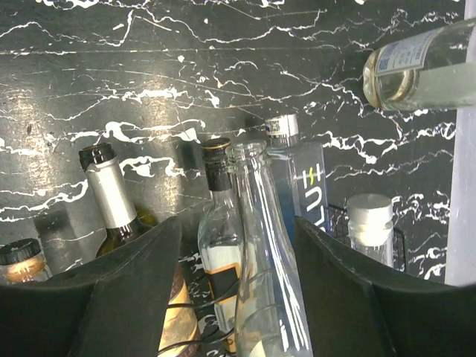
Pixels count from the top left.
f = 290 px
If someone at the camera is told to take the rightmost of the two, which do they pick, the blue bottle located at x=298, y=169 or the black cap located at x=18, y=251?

the blue bottle

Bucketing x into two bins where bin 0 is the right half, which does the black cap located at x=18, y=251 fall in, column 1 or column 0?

column 1

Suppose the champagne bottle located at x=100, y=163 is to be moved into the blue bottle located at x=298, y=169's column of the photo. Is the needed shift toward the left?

no

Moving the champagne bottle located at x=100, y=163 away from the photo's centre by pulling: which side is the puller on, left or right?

left

